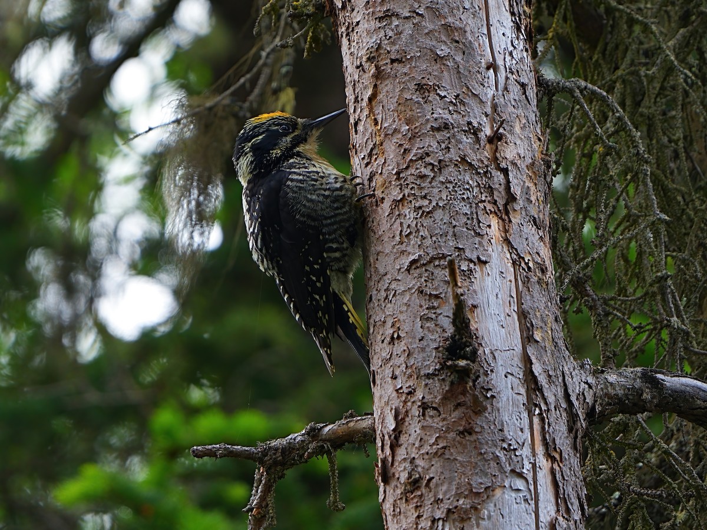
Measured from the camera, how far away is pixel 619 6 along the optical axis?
19.8 feet

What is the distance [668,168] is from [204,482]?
405 cm

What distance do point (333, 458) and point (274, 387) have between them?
7905 mm

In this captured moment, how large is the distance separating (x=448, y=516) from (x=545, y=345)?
599 millimetres

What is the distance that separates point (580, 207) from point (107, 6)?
6.26m

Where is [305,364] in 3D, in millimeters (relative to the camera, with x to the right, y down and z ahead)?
(-405, 843, 12664)

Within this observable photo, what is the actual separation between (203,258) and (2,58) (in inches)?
202

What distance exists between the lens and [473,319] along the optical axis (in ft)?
12.7

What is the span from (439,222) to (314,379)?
323 inches

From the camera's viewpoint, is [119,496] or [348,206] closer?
[348,206]

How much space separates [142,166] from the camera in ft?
33.4

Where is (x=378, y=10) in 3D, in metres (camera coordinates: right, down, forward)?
(0.08, -0.81, 4.76)

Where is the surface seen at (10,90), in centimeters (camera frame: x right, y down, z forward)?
(-257, -130, 1124)

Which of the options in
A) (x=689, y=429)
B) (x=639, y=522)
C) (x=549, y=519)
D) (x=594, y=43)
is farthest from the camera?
(x=594, y=43)

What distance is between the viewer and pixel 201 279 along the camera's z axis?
11937 mm

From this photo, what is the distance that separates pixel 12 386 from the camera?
12.3 metres

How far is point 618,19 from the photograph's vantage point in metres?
6.52

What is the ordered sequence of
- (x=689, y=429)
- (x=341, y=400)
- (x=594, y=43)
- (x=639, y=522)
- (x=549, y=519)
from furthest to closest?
(x=341, y=400)
(x=594, y=43)
(x=689, y=429)
(x=639, y=522)
(x=549, y=519)

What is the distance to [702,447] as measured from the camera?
4.98m

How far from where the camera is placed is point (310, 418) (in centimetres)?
1124

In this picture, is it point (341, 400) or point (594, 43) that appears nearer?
point (594, 43)

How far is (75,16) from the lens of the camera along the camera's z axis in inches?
446

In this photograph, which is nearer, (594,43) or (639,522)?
(639,522)
